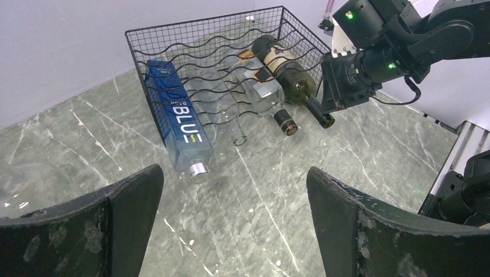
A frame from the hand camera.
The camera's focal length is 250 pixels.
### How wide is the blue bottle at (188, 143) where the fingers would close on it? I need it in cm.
~7.2 cm.

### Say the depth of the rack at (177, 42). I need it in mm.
~712 mm.

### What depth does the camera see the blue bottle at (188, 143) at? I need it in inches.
~16.4 in.

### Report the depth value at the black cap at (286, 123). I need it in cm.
~48.6 cm.

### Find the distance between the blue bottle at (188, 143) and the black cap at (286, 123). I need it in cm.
~19.4 cm.

